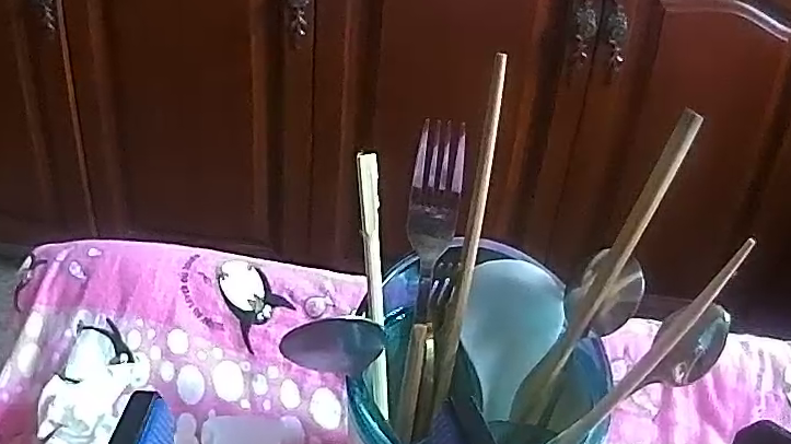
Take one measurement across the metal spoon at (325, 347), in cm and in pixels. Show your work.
True span ~ 3.7 cm
Edge pixels: (279, 347), (382, 347)
Span in pixels = 382 - 279 = 103 px
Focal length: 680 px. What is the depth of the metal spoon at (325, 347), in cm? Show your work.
Distance from the camera = focal length * true span / span in pixels = 680 * 3.7 / 103 = 24.4 cm
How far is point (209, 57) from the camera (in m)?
0.978
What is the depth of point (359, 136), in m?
1.012
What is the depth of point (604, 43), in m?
0.841
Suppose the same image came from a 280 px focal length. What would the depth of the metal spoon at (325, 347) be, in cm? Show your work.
Distance from the camera = focal length * true span / span in pixels = 280 * 3.7 / 103 = 10.1 cm
